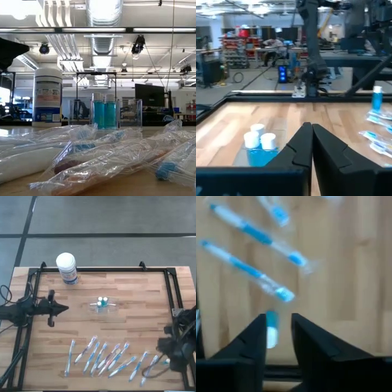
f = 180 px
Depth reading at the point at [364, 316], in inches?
about 12.3 inches
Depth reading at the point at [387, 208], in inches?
about 11.2 inches
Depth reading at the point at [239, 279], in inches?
about 11.6 inches
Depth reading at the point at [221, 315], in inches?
about 12.1 inches
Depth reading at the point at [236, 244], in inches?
about 11.2 inches
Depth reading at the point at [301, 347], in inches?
about 3.5 inches
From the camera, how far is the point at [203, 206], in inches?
about 10.7 inches
